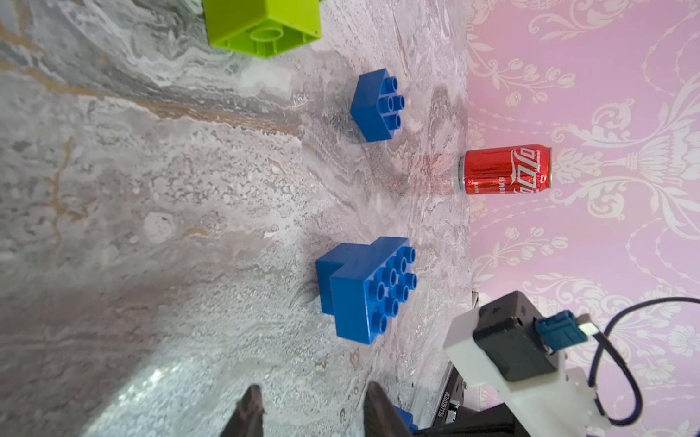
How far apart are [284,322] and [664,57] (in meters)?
0.657

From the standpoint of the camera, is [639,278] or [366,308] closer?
[366,308]

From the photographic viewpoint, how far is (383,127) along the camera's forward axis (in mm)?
216

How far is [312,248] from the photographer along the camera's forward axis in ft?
0.577

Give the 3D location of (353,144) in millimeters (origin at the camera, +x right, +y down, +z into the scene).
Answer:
(1, -47, 215)

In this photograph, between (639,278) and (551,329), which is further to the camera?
(639,278)

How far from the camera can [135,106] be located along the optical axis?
9.1cm

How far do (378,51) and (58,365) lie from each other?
0.255 meters

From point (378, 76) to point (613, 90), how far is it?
519 mm

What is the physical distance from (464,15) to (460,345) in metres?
0.523

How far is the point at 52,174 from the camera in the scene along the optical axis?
73 millimetres

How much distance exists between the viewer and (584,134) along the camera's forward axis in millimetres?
568

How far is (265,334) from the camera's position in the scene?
14.3 cm

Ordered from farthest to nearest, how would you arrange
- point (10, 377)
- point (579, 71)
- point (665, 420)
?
point (665, 420) → point (579, 71) → point (10, 377)

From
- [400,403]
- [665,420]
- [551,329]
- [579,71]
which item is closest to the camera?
[551,329]

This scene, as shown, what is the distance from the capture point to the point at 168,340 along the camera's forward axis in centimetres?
10.1

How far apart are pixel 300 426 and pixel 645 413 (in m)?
0.753

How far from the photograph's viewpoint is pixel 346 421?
21.3 centimetres

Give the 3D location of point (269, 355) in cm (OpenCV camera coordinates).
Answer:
(-3.9, 6.2, 14.6)

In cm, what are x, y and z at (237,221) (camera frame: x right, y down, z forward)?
(-4.8, 0.1, 12.8)

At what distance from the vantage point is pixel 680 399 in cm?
59.6

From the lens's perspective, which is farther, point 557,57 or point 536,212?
point 536,212

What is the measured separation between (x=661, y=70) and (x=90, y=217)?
0.710 meters
